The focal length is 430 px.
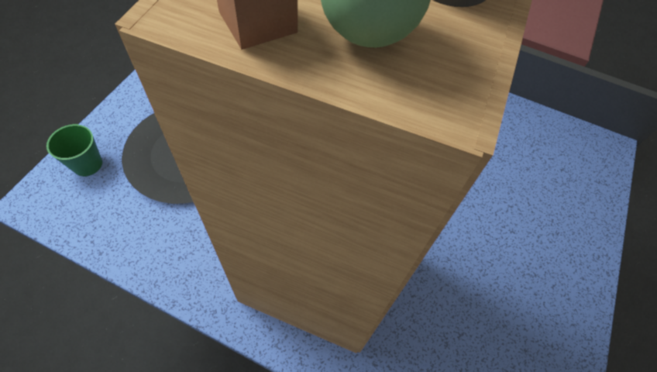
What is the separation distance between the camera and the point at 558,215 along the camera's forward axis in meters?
0.933

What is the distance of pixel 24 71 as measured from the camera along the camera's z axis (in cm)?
209.0

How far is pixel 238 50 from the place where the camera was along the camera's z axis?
0.886 ft

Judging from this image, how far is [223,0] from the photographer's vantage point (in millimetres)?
262

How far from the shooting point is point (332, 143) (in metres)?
0.283

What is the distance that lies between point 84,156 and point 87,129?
0.059 m

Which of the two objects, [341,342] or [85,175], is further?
[85,175]

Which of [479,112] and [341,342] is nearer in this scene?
[479,112]

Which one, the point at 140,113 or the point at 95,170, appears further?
the point at 140,113

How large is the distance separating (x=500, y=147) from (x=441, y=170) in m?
0.830

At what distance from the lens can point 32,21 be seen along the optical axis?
7.441 ft

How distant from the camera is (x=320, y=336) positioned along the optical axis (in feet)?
2.521

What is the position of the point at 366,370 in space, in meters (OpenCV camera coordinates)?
(0.066, 0.320, 0.751)

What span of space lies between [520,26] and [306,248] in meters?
0.279

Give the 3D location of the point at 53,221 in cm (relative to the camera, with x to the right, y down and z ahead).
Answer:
(-54.4, 7.0, 85.9)

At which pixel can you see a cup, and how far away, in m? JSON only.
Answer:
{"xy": [74, 146], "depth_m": 0.912}

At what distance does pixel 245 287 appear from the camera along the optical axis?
69.1 cm

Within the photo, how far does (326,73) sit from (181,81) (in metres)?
0.102
